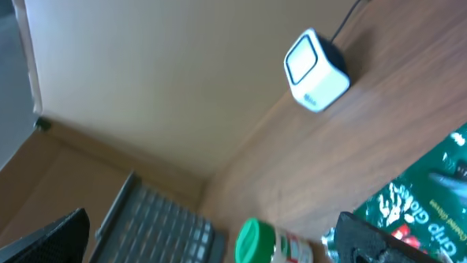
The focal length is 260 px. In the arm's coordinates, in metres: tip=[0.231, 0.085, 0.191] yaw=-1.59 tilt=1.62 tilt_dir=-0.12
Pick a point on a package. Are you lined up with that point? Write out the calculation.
Package: at (427, 201)
Going straight down, the gripper lands: below the picture
Gap right in the picture ≈ 0.028 m
Gap up in the picture ≈ 0.102 m
Picture right, in the arm's axes = (cos(yaw), sin(yaw)) = (cos(-1.59), sin(-1.59)) = (-0.019, -1.000)
Picture up, in the arm's axes = (-sin(yaw), cos(yaw)) = (1.000, -0.019)
Move = gap right × picture right + gap up × picture up = 0.028 × (-0.019, -1.000) + 0.102 × (1.000, -0.019) = (0.101, -0.030) m
Goal = tip + move = (0.231, 0.085) + (0.101, -0.030) = (0.332, 0.055) m
Length of the move = √(0.101² + (-0.030)²) = 0.105 m
Lined up (within 0.02 m)? 0.105 ≥ 0.02, so no
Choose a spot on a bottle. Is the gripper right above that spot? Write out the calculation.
Bottle: at (266, 246)
Going straight down, the gripper lands: below the picture
Gap right in the picture ≈ -0.119 m
Gap up in the picture ≈ 0.167 m
Picture right, in the arm's axes = (cos(yaw), sin(yaw)) = (cos(-1.59), sin(-1.59)) = (-0.019, -1.000)
Picture up, in the arm's axes = (-sin(yaw), cos(yaw)) = (1.000, -0.019)
Move = gap right × picture right + gap up × picture up = -0.119 × (-0.019, -1.000) + 0.167 × (1.000, -0.019) = (0.169, 0.116) m
Goal = tip + move = (0.231, 0.085) + (0.169, 0.116) = (0.400, 0.201) m
Length of the move = √(0.169² + 0.116²) = 0.205 m
Lined up (within 0.02 m)? 0.205 ≥ 0.02, so no
